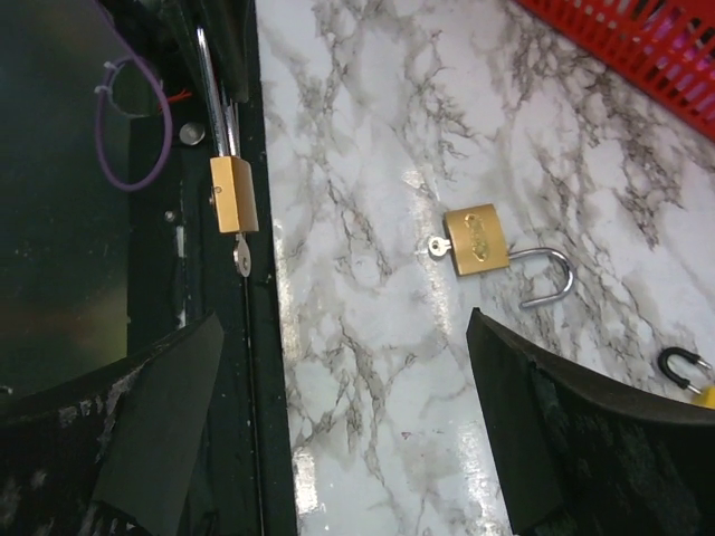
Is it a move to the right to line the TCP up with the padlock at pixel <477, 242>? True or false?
true
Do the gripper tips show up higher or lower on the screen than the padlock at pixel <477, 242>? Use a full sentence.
In the image, the gripper tips appear lower than the padlock at pixel <477, 242>.
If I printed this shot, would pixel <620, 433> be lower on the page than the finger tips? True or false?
True.
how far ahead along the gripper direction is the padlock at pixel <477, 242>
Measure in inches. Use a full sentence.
Depth-wise, along the approach, the padlock at pixel <477, 242> lies in front of the fingers by 8.5 in.
